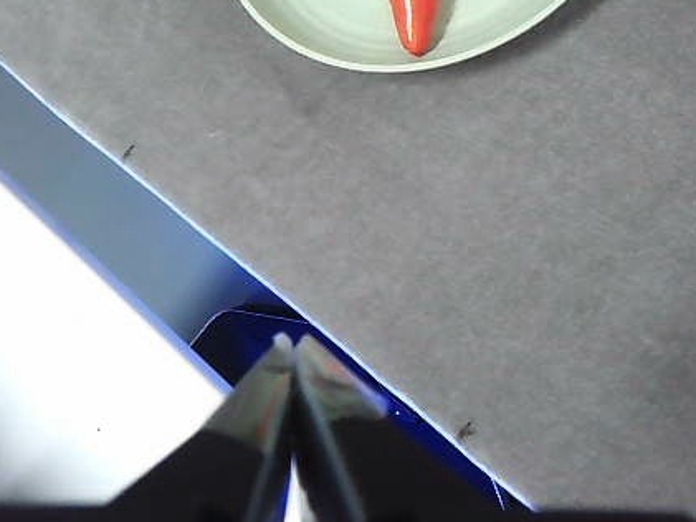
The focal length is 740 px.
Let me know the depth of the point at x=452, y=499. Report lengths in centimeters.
Approximately 8.3 centimeters
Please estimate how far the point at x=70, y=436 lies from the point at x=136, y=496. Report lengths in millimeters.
Approximately 311 millimeters
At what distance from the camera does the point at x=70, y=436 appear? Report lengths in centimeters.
Approximately 36.4 centimeters
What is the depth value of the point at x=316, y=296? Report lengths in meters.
Approximately 0.345 meters
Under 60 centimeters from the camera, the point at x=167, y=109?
Yes
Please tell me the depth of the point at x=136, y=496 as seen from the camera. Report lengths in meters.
Approximately 0.080 meters
